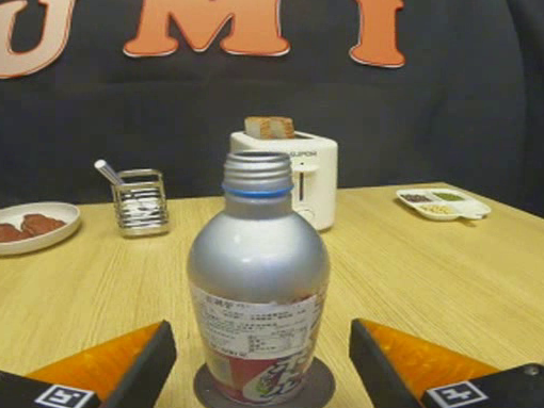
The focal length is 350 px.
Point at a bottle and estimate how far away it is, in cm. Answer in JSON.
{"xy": [259, 289], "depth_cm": 13.4}
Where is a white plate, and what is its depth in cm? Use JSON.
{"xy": [21, 226], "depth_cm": 44.7}
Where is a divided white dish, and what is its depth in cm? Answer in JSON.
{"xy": [444, 202], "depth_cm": 52.6}
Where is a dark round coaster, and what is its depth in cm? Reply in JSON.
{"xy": [212, 398], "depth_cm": 18.0}
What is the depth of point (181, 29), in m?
0.55
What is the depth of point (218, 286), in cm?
13.9
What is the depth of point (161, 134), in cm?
62.0
